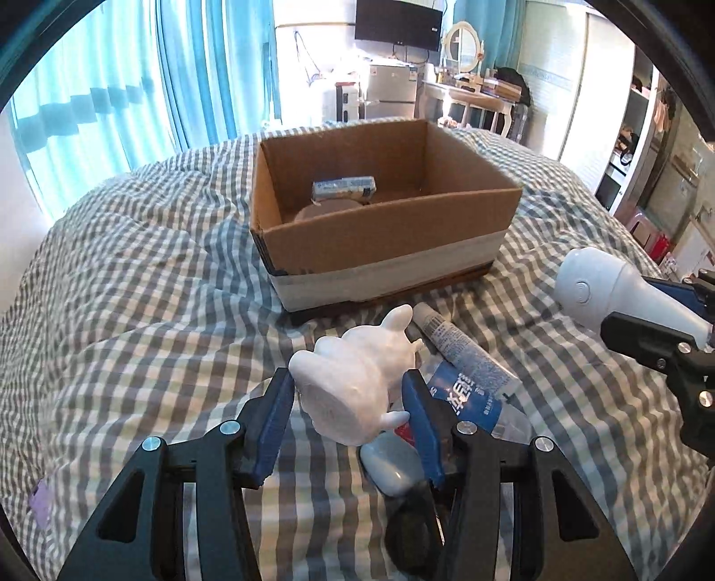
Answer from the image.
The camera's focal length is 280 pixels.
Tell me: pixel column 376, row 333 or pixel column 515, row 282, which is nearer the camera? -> Pixel column 376, row 333.
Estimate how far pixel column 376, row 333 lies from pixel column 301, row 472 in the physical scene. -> 9.3 cm.
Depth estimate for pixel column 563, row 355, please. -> 16.6 cm.
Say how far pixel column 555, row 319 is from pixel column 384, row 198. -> 26.1 cm.
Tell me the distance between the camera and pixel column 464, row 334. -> 21.6 cm.
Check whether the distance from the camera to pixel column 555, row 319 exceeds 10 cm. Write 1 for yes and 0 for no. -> 1
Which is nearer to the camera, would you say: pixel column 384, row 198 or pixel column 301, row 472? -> Pixel column 301, row 472.
